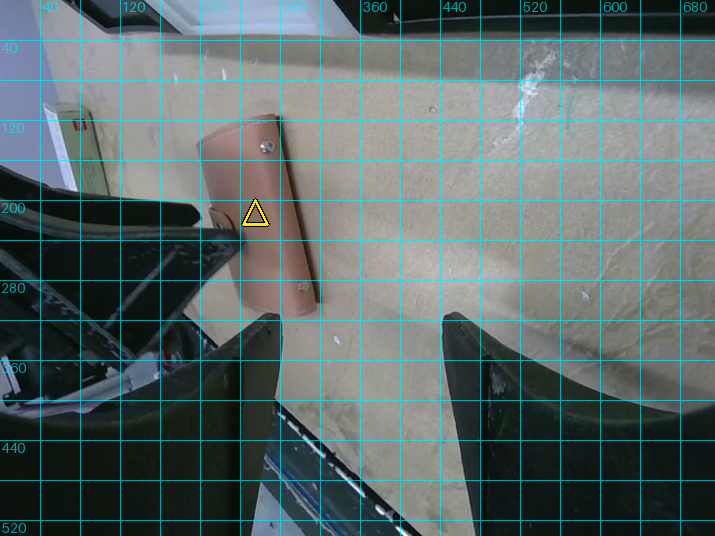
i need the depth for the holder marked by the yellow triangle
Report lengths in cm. around 23.5 centimeters
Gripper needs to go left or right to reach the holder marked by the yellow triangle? left
